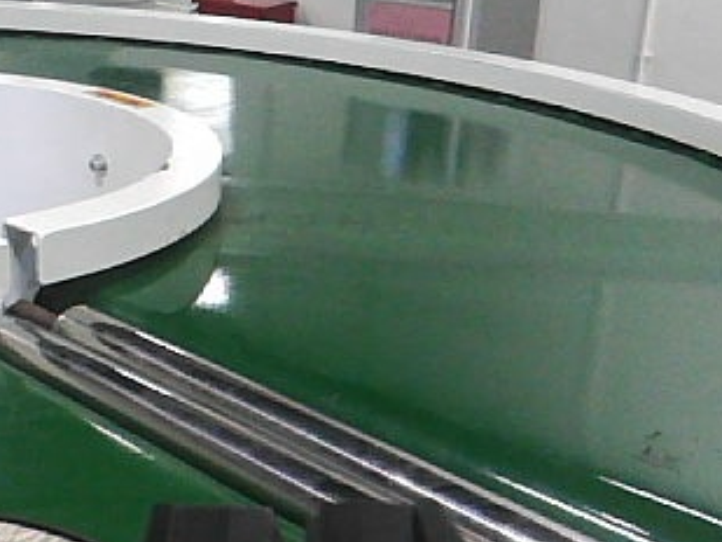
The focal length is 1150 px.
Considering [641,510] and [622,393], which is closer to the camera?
[641,510]

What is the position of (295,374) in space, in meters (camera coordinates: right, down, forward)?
(-0.033, 0.053, 0.587)

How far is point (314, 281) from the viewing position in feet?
2.34

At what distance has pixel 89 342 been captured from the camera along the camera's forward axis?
60.3 centimetres

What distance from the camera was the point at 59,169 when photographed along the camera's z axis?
1010 millimetres

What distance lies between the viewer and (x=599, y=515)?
48.5 cm

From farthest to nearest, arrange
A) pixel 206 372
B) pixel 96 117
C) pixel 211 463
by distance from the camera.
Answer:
1. pixel 96 117
2. pixel 206 372
3. pixel 211 463

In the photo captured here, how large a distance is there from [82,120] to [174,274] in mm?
338

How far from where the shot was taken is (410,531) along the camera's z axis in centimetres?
10.9

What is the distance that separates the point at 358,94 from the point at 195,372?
720 mm

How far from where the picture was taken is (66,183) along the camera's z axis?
1008mm

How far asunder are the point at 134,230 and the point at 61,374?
0.16 metres

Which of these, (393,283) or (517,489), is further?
(393,283)

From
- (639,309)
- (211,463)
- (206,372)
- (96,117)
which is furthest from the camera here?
(96,117)

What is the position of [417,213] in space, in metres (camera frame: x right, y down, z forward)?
(0.041, -0.043, 0.867)

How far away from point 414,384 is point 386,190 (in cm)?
35.5

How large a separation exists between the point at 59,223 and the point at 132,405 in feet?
0.57

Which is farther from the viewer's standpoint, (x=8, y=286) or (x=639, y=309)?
(x=639, y=309)

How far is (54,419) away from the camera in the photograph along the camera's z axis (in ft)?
1.68

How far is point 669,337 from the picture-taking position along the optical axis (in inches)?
26.60

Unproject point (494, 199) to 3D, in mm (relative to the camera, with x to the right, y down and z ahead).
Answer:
(104, -56, 914)

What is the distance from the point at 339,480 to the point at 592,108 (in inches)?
32.26

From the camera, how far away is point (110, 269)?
0.71 meters
